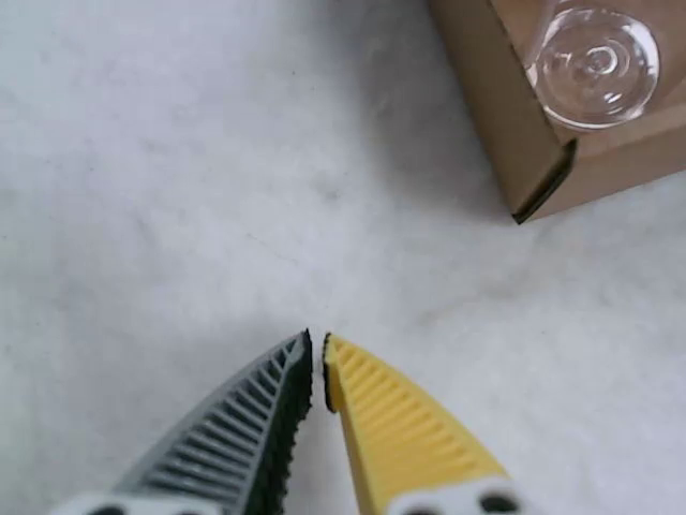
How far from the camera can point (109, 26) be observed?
195mm

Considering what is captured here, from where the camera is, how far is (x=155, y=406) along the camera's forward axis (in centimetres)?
16.7

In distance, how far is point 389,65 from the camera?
18.3 centimetres

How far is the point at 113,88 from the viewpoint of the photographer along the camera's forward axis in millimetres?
193

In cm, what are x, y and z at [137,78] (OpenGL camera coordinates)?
(-8.1, 7.2, -19.3)

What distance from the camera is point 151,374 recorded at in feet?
0.555

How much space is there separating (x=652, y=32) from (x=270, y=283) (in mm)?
158

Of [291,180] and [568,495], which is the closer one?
[568,495]

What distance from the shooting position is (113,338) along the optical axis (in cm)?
17.3

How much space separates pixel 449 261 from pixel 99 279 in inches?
4.99

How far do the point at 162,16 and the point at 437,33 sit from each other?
108 millimetres

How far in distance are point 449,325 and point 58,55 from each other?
7.44 inches

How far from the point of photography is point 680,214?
162 mm

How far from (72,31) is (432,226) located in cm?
16.8

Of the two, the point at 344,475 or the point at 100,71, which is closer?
the point at 344,475

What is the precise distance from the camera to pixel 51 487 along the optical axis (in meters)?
0.166

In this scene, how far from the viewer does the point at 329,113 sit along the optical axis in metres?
0.182

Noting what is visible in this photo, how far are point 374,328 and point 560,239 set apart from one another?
70 millimetres

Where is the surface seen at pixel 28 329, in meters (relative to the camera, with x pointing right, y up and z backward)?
(-0.115, -0.026, -0.177)

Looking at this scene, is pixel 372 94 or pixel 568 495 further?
pixel 372 94

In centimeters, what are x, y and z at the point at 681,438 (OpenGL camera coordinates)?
(10.3, -5.4, -14.7)
